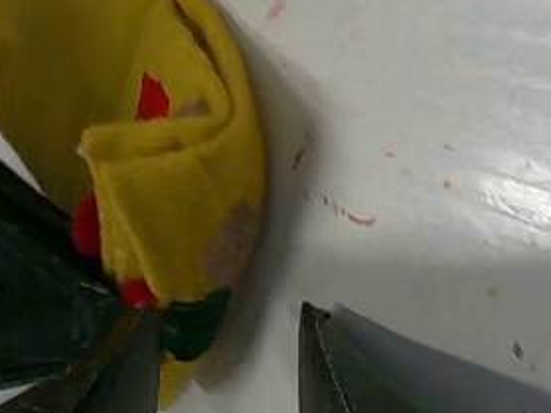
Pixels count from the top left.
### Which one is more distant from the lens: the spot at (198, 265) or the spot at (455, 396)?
the spot at (198, 265)

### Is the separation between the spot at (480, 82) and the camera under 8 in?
yep

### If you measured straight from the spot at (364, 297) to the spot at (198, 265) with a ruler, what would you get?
1.3 in

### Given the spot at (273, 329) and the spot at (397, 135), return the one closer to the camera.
the spot at (397, 135)

